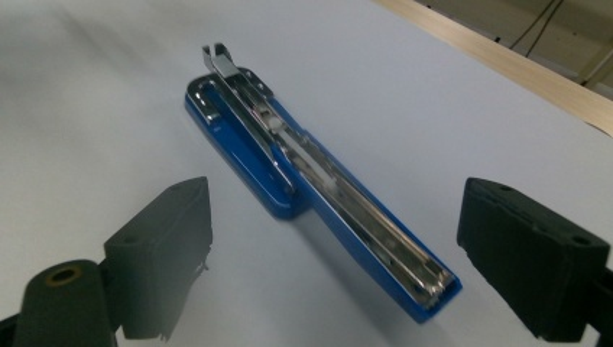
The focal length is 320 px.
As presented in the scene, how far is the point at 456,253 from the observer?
176 mm

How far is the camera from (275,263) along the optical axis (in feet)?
0.543

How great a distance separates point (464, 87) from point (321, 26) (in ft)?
0.508

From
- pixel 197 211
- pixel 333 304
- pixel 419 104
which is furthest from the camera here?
pixel 419 104

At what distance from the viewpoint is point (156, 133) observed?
0.714ft

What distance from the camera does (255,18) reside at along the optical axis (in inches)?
13.01

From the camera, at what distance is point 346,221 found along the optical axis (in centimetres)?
14.6

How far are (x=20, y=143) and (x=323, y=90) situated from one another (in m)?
0.214

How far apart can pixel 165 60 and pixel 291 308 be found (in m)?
0.235

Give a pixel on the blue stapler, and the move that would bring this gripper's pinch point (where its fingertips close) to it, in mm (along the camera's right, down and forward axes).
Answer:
(318,180), offset (-2, -3, 49)

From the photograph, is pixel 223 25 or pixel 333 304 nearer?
pixel 333 304

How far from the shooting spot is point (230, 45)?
0.294 metres

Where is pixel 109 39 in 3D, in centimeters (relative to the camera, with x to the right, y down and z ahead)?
(-18.2, -12.3, 28.8)

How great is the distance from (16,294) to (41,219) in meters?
0.043

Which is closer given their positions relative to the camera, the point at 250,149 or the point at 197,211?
the point at 197,211

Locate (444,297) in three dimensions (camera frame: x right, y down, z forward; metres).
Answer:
(0.056, 0.050, 0.126)

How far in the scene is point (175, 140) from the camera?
0.215 metres

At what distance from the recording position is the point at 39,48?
0.272 metres
